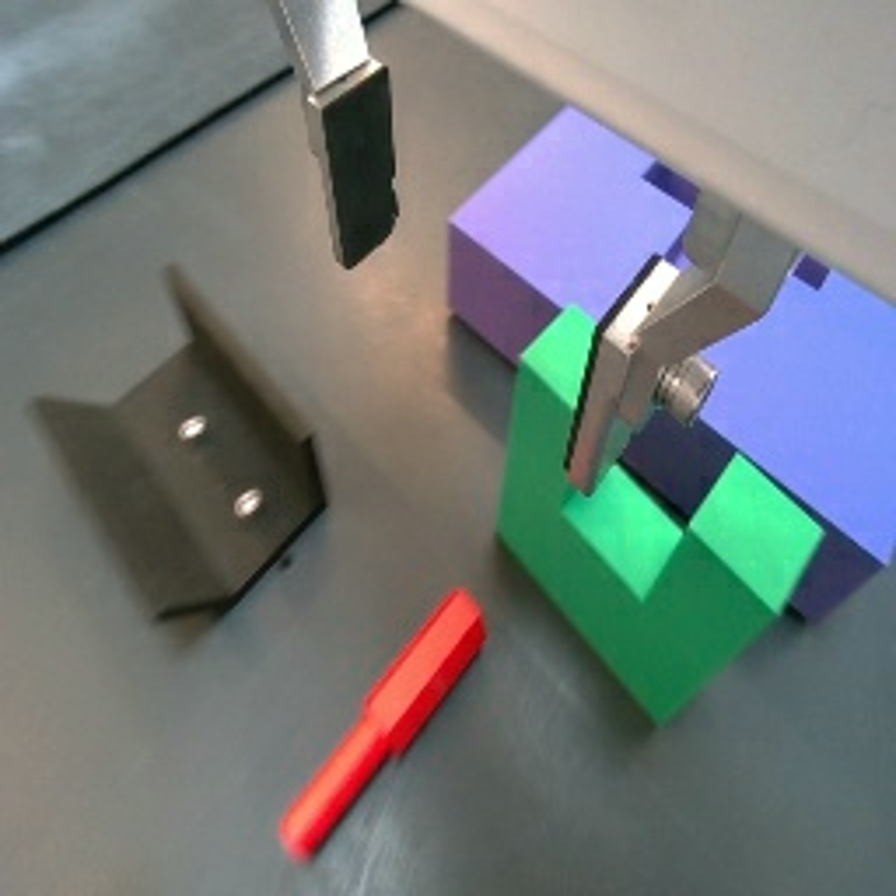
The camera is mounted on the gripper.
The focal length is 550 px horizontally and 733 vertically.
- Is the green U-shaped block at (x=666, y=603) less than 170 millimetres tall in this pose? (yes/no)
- Yes.
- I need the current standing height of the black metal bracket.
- It's 48 millimetres tall.
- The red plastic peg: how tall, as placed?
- It's 20 millimetres tall.
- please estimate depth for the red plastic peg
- It's 231 millimetres away.
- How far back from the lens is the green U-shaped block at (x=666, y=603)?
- I'd estimate 192 millimetres.
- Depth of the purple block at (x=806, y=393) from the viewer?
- Roughly 245 millimetres from the viewpoint.
